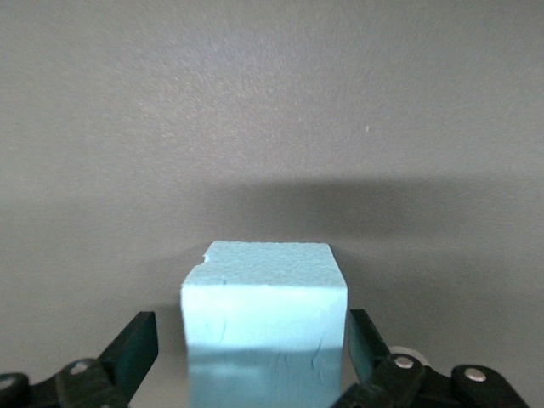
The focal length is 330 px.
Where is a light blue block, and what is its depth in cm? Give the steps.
Pixel: (265, 303)
Edges: (184, 324), (343, 324)
Size in the image = 343 - 184 = 159 px
Physical size ~ 5.4 cm
Depth = focal length * physical size / size in the image = 330 * 5.4 / 159 = 11.2 cm
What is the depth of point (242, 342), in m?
0.113
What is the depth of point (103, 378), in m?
0.098
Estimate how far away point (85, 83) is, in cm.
15.5
